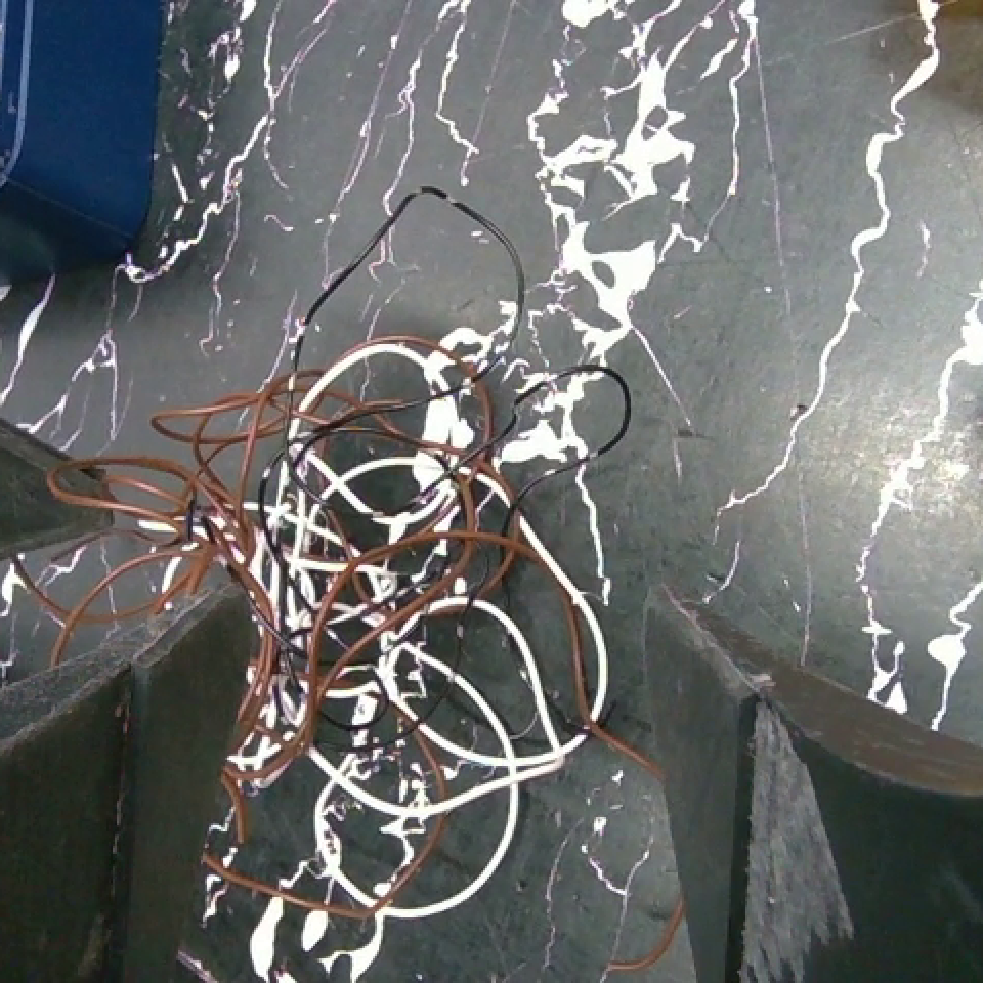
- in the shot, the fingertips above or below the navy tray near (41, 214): below
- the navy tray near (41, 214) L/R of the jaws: left
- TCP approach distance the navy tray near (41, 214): 18.6 cm
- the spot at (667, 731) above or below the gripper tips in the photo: below
